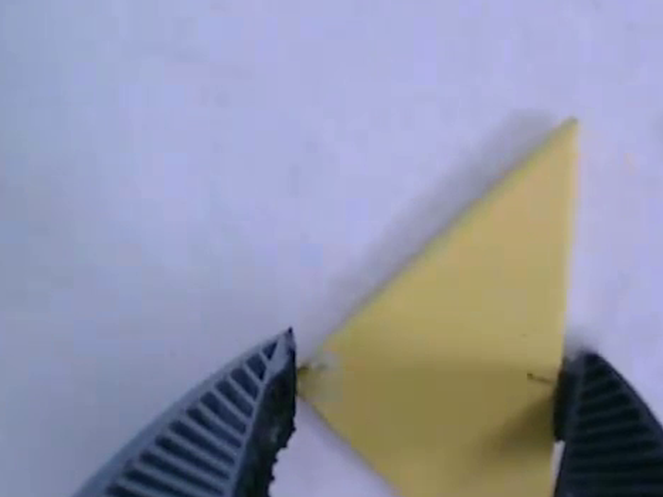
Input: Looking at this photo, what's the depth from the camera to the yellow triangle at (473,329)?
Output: 0.12 m
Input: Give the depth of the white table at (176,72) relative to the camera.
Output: 0.12 m
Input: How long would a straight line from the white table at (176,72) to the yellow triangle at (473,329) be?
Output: 0.07 m
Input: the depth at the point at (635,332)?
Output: 0.12 m
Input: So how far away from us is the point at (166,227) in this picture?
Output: 0.13 m
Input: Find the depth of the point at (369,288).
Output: 0.13 m
